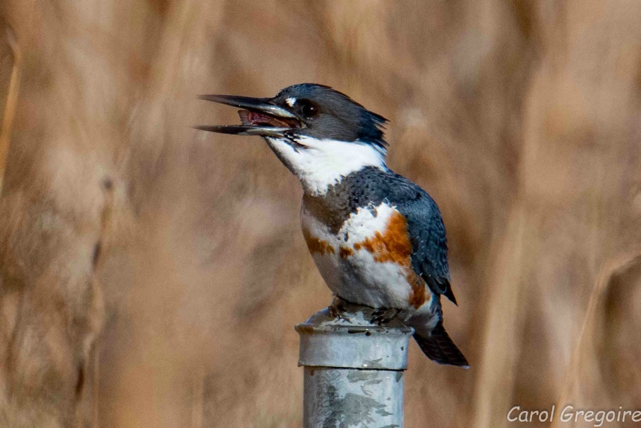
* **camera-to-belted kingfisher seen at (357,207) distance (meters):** 0.94
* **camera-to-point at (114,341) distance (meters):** 1.23
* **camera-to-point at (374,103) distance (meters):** 1.32
